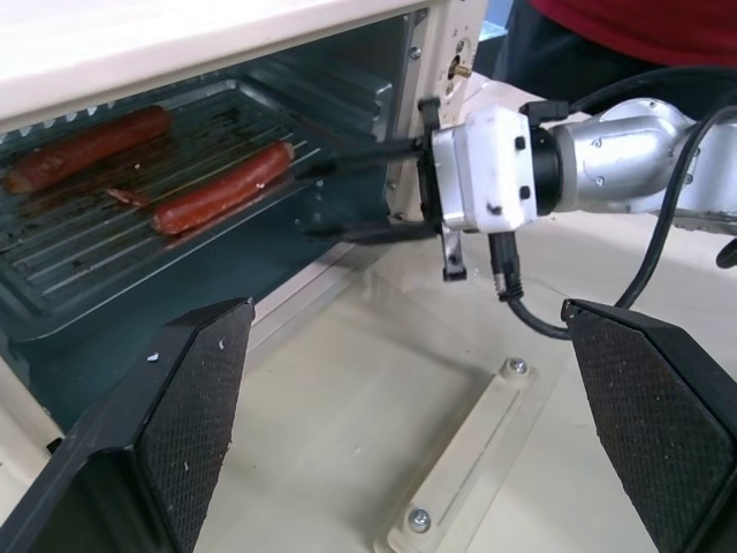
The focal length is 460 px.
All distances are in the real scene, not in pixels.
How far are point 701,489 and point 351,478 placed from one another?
0.195 m

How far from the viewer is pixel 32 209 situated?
260mm

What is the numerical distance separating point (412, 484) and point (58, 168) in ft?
0.911

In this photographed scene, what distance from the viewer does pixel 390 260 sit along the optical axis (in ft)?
1.147

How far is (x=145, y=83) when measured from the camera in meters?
0.127

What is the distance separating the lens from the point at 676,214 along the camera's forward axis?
0.768ft

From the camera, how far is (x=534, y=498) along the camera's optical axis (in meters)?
0.236

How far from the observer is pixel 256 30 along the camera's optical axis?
146 millimetres

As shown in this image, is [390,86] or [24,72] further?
[390,86]

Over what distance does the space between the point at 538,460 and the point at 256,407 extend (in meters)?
0.161

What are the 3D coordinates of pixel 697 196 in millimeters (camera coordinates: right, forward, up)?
(164, 222, 41)

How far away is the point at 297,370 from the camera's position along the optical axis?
0.275 metres

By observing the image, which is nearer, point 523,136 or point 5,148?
point 523,136

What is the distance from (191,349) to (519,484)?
0.223 meters

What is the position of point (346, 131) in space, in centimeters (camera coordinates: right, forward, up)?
(-1.6, 31.8, 10.3)

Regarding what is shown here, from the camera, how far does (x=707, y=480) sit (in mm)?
61

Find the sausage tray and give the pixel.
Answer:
[137,248]

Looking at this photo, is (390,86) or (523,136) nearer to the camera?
(523,136)
